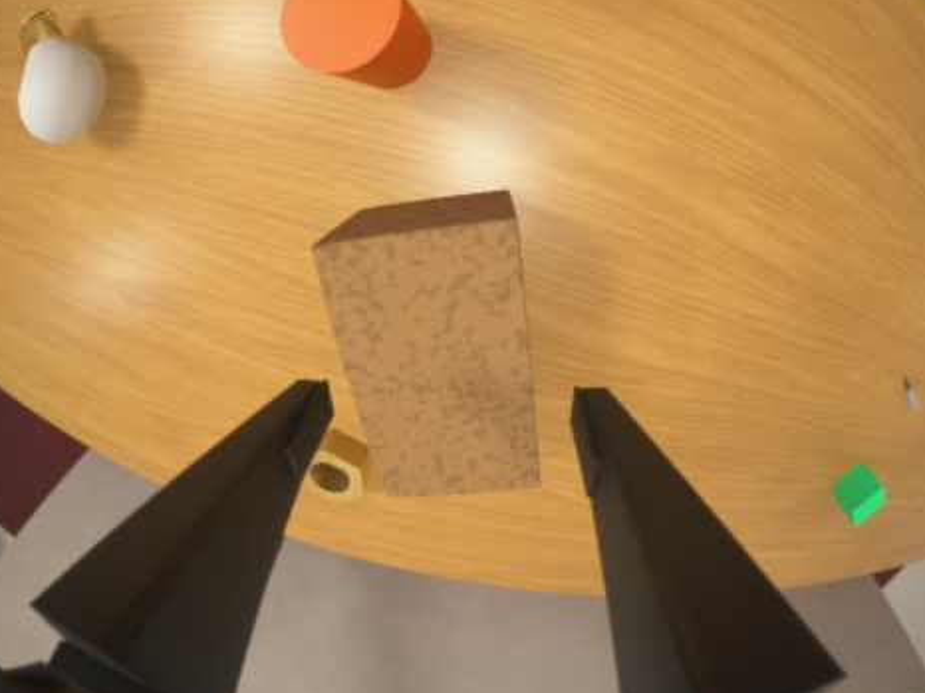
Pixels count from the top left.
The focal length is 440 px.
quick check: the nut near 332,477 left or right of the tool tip left
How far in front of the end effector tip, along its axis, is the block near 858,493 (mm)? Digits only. 88
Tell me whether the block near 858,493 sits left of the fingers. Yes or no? no
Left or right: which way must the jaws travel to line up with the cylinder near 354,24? left
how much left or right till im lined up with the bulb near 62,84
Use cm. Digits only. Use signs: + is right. -19
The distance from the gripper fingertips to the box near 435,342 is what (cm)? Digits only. 5
